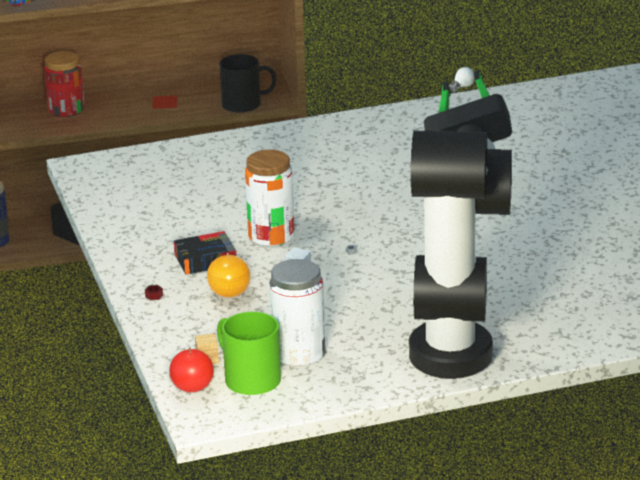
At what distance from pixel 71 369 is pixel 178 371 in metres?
1.383

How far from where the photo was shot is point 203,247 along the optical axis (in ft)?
12.563

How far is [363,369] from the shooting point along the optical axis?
3.550 meters

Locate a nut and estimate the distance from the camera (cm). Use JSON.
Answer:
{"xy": [154, 292], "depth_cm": 373.9}

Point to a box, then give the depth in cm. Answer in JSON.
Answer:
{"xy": [202, 251], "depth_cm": 381.8}

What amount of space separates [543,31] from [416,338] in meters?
2.773

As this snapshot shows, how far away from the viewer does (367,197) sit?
4024 mm

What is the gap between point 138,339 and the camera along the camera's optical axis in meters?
3.643

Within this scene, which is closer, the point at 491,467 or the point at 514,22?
the point at 491,467

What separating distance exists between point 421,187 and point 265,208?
54.7 cm

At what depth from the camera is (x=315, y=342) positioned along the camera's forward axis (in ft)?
11.634

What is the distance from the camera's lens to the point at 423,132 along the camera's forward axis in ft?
11.037

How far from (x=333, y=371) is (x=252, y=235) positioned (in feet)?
1.368

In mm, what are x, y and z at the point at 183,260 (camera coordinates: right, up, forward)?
(-221, -33, 3806)

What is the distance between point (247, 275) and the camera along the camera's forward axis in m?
3.724

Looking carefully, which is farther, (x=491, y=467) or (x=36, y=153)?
(x=36, y=153)

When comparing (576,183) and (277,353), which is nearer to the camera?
(277,353)

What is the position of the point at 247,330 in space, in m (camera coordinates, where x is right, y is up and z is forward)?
(-0.109, -0.136, 3.537)

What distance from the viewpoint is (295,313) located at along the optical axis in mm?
3509
